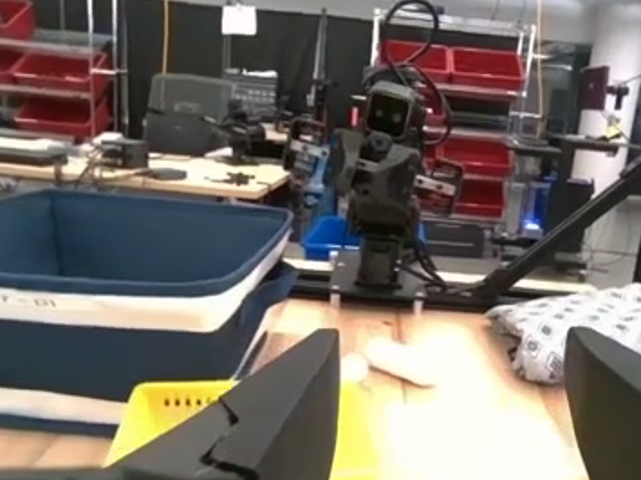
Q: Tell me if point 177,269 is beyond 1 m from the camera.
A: no
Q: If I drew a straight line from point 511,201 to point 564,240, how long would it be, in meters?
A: approximately 3.324 m
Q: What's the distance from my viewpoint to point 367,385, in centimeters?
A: approximately 55.6 cm
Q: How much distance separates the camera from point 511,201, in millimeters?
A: approximately 3893 mm
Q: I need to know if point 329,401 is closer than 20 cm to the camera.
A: yes
